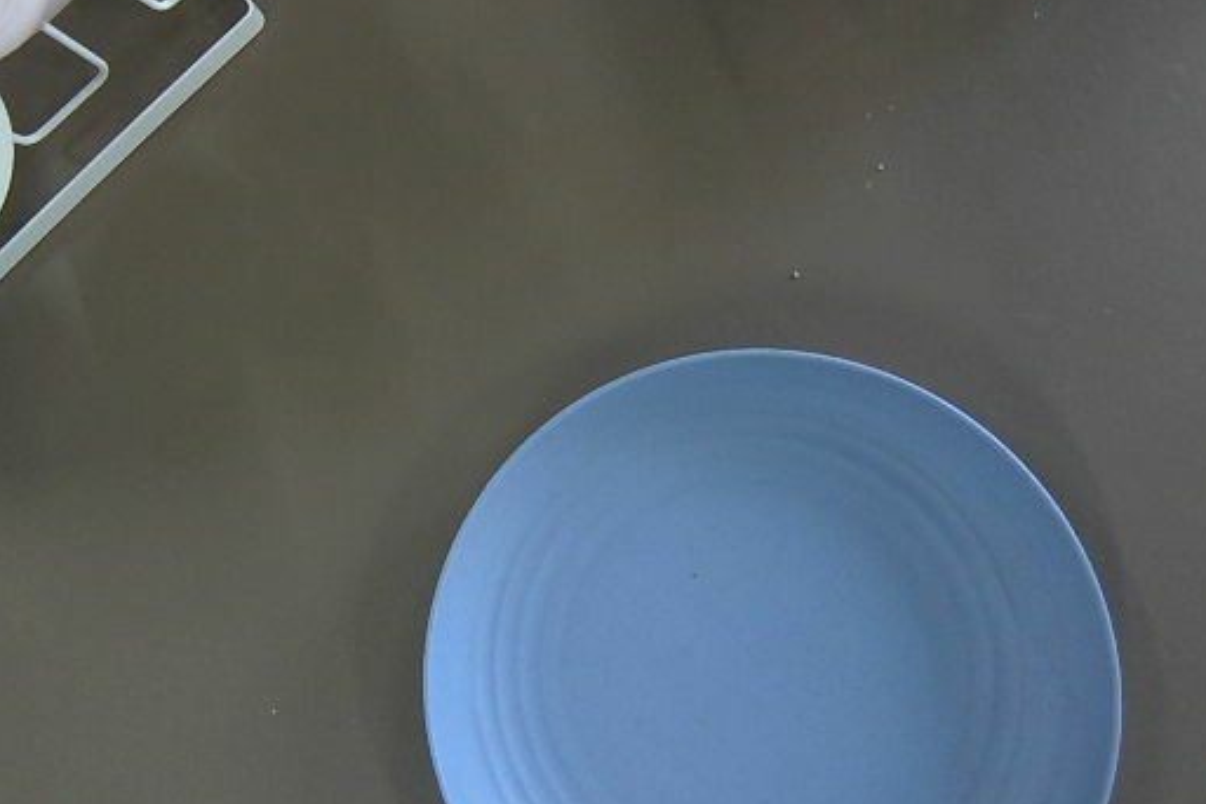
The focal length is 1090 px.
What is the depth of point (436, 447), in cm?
40.5
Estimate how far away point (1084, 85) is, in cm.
38.7
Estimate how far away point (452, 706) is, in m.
0.383
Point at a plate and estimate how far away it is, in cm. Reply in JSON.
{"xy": [772, 642], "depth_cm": 38.6}
